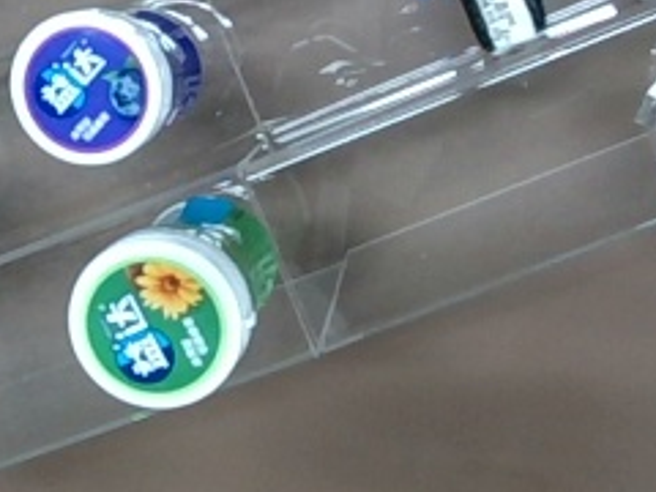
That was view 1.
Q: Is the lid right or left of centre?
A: left
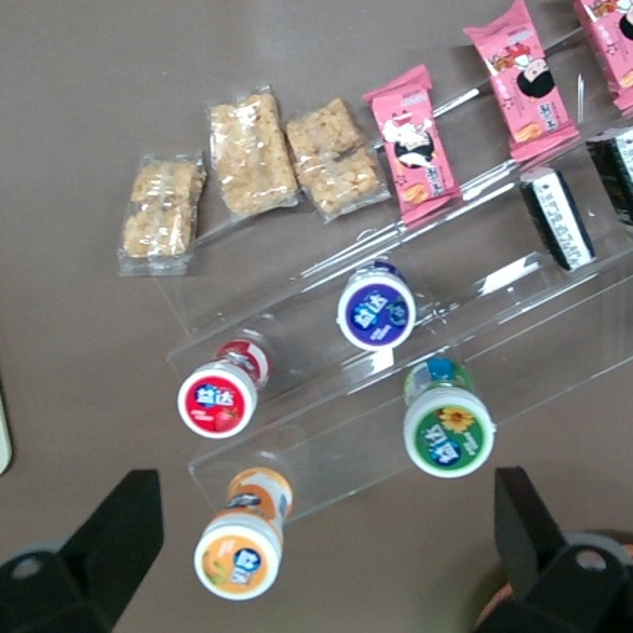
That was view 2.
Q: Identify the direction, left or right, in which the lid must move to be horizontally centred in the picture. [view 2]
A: left
